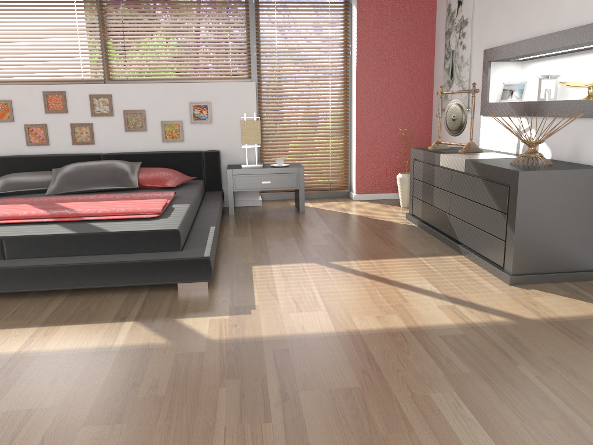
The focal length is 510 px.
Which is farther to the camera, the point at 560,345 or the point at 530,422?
the point at 560,345

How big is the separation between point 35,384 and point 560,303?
2298mm

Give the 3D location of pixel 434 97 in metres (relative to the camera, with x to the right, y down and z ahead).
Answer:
(1.39, -1.26, 5.19)

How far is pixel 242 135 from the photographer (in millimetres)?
4697

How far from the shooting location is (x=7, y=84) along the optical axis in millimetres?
4922

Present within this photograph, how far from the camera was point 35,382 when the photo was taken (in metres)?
1.84

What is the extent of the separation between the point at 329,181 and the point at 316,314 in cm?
321

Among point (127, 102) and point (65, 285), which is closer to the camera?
point (65, 285)

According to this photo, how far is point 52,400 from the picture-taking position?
5.65 ft

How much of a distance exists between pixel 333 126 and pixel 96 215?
298cm

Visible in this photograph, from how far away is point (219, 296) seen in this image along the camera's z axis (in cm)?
266

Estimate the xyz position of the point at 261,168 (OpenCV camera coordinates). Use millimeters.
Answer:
(-317, -489, 4640)

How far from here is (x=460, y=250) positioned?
11.0ft

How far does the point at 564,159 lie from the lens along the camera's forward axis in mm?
3152

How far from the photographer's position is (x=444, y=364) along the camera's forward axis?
1908 millimetres

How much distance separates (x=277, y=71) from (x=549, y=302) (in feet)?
11.9

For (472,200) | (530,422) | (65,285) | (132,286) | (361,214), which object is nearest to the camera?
(530,422)

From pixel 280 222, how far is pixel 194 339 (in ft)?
7.44

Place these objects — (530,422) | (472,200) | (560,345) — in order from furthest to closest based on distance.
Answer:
(472,200) → (560,345) → (530,422)

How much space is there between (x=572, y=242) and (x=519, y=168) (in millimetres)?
487

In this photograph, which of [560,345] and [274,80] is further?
[274,80]

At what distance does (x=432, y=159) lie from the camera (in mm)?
3798

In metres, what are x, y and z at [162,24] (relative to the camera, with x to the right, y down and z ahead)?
(-1.30, -1.91, 4.97)
